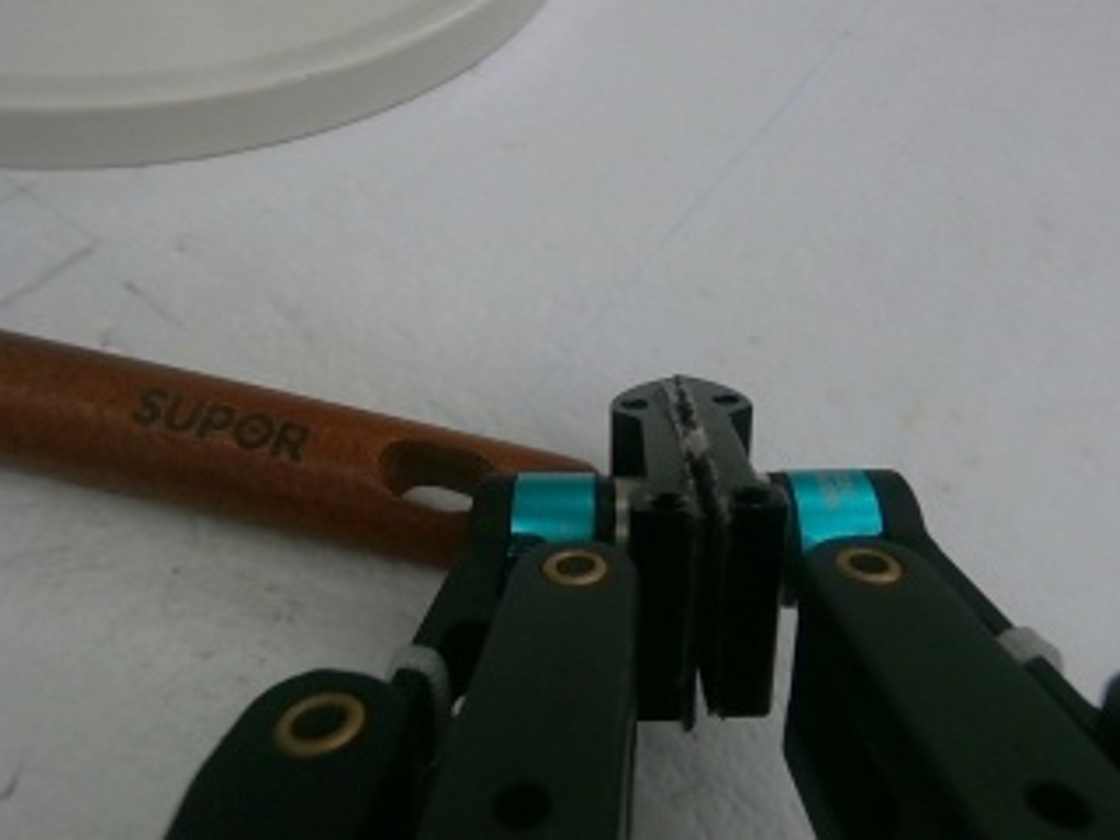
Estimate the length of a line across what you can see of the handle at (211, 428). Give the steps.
Actual span ≈ 1.7 cm
Endpoints: (196, 501), (223, 378)
Span in the image = √((223 − 196)² + (501 − 378)²) = 126 px
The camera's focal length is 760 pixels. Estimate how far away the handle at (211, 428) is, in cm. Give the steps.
Distance from the camera = focal length × actual span ÷ span in the image = 760 × 1.7 ÷ 126 = 10.3 cm
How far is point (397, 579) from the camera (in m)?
0.099
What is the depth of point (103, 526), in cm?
10.1
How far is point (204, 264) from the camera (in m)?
0.126
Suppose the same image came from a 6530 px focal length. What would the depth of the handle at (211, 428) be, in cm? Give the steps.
Distance from the camera = focal length × actual span ÷ span in the image = 6530 × 1.7 ÷ 126 = 88.1 cm
